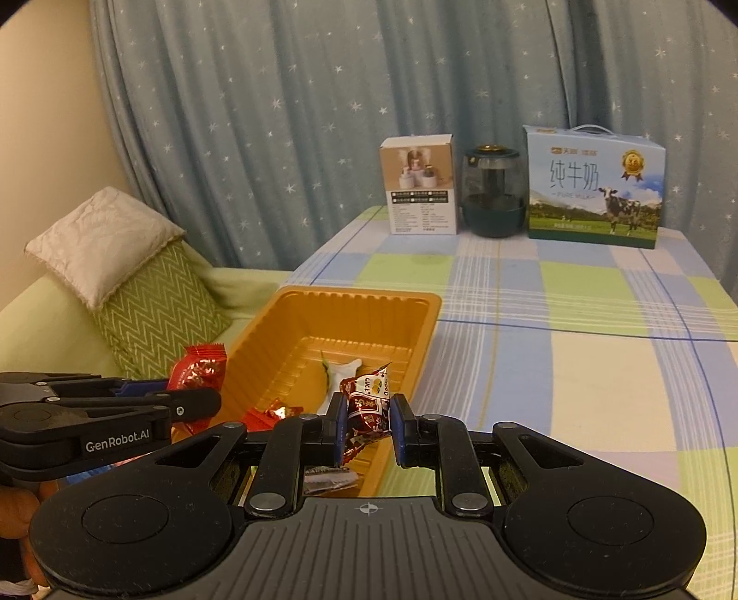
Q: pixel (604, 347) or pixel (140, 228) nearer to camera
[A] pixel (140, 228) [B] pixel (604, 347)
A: B
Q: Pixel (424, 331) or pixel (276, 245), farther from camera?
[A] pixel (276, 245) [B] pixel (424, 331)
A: A
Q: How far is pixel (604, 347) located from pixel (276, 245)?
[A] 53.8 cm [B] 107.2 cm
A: B
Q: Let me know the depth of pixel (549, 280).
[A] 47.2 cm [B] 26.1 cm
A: A
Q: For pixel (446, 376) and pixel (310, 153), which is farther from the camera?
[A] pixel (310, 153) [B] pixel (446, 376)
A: A
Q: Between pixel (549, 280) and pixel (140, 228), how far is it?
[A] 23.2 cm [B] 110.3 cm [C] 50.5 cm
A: B
